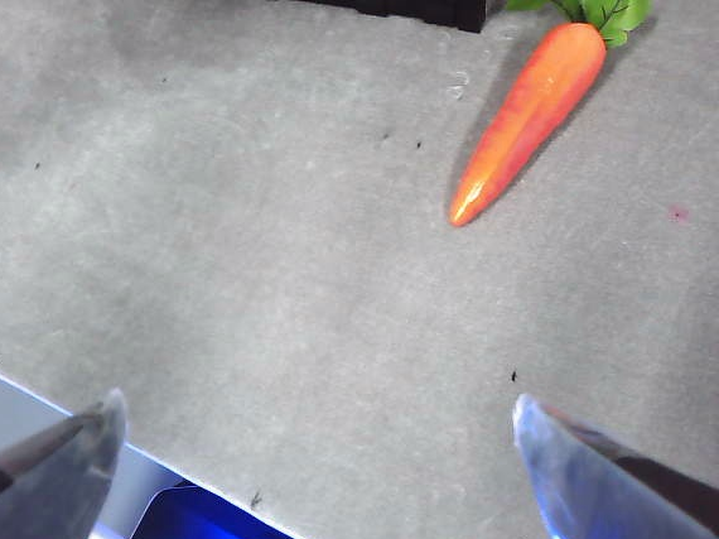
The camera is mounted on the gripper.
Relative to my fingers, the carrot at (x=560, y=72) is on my right.
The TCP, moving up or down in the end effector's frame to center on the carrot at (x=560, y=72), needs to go 3 inches up.
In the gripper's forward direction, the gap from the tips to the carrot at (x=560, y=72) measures 10 inches.
